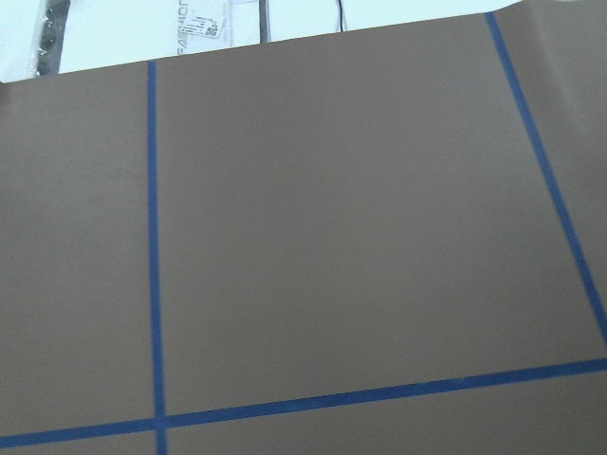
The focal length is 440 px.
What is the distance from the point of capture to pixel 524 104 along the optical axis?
1.488 ft

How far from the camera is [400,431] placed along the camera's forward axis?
0.37 metres

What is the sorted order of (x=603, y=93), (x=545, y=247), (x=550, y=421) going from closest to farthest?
(x=550, y=421) → (x=545, y=247) → (x=603, y=93)

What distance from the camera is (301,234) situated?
0.44 meters

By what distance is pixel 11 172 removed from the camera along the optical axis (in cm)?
50.9

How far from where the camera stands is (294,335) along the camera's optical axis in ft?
1.34

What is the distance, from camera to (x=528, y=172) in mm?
428

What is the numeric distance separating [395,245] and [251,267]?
14.1 centimetres

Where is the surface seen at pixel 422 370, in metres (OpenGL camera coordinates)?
(0.103, -0.121, -0.382)

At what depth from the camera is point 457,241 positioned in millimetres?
413

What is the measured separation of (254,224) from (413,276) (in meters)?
0.16

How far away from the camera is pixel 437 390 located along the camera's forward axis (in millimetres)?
376

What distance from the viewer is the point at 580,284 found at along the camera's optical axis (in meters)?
0.39

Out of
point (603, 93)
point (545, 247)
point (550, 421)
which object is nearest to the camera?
point (550, 421)

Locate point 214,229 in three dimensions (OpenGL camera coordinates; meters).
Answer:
(-0.091, 0.000, -0.452)

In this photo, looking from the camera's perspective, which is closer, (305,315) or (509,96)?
(305,315)

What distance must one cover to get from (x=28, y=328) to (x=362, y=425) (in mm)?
343

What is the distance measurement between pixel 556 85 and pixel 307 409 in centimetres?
40.6

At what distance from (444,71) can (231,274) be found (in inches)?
12.19

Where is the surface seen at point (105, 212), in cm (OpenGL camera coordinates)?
(-21.3, 1.9, -47.4)

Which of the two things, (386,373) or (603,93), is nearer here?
(386,373)

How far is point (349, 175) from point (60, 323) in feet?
1.07
